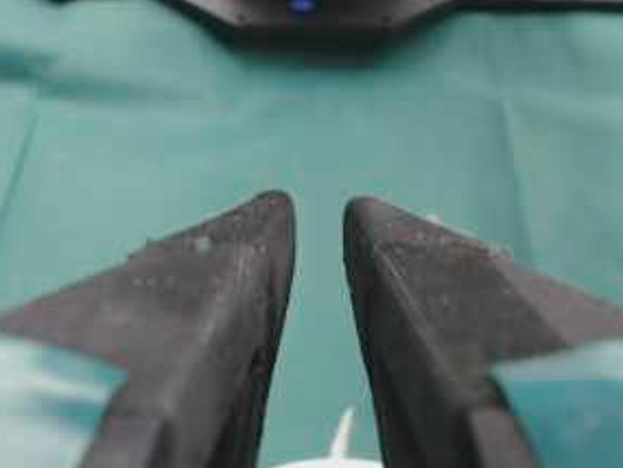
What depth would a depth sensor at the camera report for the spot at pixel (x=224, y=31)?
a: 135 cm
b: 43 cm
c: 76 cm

c

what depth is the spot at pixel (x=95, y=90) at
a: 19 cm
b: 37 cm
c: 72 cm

c

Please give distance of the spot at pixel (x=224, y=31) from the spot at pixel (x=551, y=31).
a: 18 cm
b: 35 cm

a

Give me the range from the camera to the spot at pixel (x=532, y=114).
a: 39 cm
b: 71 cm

b

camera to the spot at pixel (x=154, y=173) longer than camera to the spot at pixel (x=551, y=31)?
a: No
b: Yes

a

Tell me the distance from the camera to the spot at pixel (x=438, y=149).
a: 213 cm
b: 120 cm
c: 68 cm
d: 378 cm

c

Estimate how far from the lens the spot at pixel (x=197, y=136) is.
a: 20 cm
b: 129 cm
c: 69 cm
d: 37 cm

c

